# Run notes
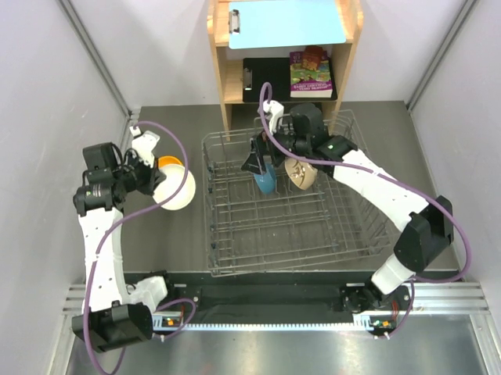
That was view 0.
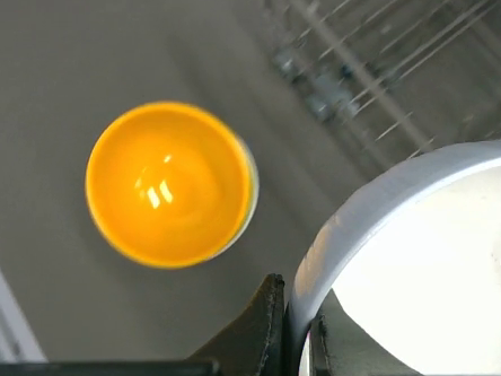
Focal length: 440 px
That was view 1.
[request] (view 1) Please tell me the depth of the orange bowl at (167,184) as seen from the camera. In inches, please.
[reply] Roughly 12.9 inches from the viewpoint.
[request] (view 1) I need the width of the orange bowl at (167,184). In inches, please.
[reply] It measures about 4.5 inches.
